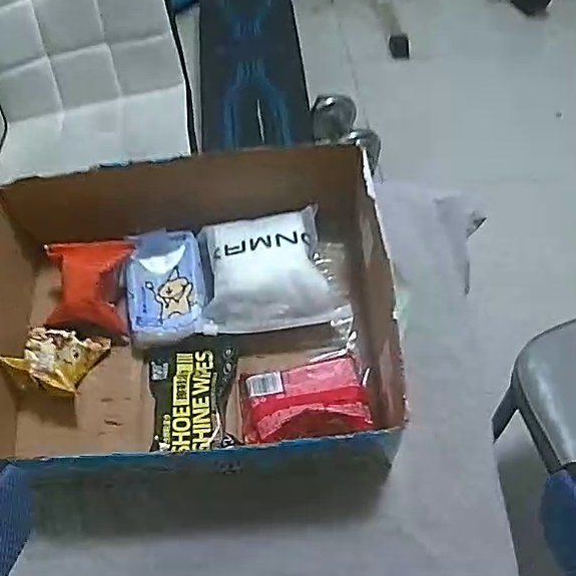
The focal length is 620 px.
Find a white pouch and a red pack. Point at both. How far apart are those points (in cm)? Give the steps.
White pouch: at (267, 263), depth ≈ 50.8 cm
Red pack: at (304, 400), depth ≈ 47.3 cm
Difference in the image plane ≈ 11.0 cm
Depth difference = 50.8 − 47.3 = 3.5 cm
Distance = √(difference in the image plane² + depth difference²) = √(11.0² + 3.5²) = 11.5 cm
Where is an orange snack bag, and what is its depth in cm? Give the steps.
Location: (85, 284)
Opposite edges: (85, 327), (89, 242)
Size in pixels = √((89 − 85)² + (327 − 242)²) = 85 px
True size ≈ 7.5 cm
Depth = focal length × true size / size in pixels = 620 × 7.5 / 85 = 54.7 cm
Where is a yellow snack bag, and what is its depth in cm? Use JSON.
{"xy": [57, 359], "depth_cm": 49.0}
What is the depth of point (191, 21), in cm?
197.4
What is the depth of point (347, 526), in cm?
45.1
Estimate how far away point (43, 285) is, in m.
0.58
